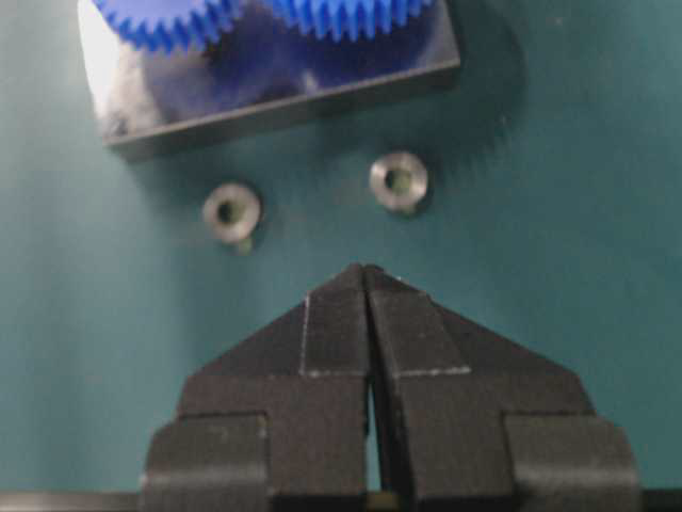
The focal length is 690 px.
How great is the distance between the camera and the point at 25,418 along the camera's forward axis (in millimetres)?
290

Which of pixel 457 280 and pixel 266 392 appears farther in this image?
pixel 457 280

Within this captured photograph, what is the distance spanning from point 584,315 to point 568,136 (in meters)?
0.077

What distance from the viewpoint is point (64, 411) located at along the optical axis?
0.289 metres

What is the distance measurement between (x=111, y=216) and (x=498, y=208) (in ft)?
0.548

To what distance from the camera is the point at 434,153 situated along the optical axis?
0.980ft

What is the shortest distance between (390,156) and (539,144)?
64mm

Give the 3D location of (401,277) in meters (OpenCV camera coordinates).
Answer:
(0.027, 0.005, 0.290)

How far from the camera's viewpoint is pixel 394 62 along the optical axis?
28.5 centimetres

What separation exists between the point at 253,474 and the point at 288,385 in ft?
0.050

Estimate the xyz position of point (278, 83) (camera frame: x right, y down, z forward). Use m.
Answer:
(-0.024, -0.075, 0.286)

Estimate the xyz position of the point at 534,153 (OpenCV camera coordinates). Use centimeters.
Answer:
(8.4, -4.8, 29.6)

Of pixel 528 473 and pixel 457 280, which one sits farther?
pixel 457 280

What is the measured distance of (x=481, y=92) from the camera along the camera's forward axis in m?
0.302

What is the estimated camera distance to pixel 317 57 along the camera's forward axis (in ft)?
0.942

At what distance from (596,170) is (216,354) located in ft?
0.584

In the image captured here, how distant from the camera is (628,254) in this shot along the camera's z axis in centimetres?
28.6

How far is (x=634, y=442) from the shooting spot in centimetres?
27.5

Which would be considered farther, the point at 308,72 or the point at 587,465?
the point at 308,72

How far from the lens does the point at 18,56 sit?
31.6 cm

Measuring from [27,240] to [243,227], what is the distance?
9.6 centimetres
